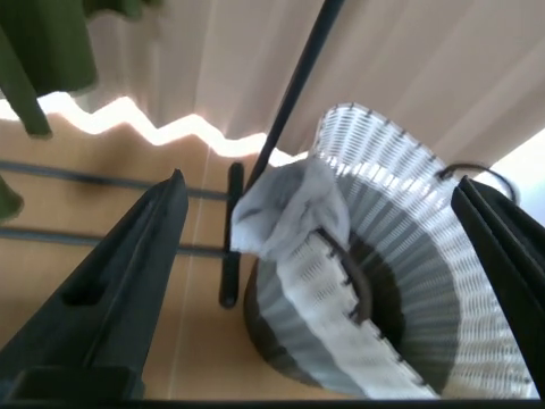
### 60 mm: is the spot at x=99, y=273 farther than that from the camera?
Yes.

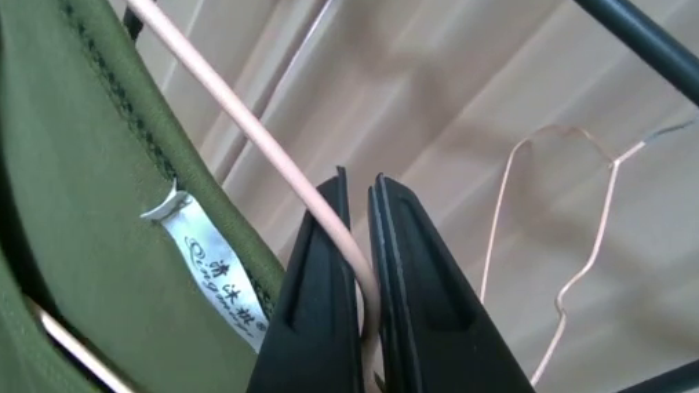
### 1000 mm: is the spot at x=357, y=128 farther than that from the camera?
No.

